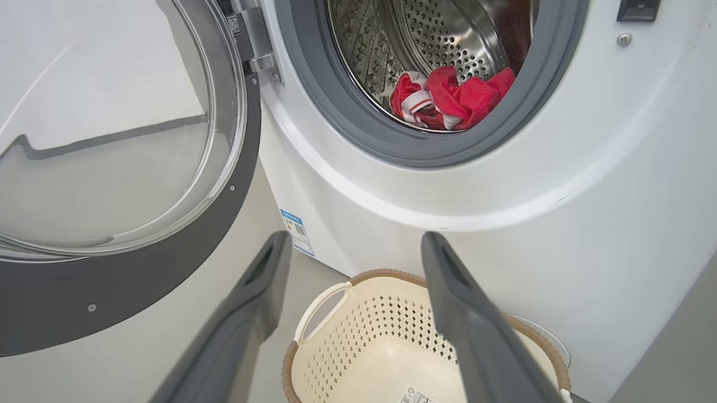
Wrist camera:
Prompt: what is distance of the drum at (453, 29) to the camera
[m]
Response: 0.638

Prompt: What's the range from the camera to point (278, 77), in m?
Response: 0.471

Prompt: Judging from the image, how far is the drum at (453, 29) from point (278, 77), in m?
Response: 0.384

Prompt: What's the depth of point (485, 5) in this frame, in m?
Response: 0.590

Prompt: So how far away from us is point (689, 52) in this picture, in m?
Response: 0.195

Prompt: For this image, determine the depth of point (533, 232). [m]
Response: 0.333

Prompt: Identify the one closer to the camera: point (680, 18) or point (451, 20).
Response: point (680, 18)

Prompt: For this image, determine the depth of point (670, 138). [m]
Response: 0.222

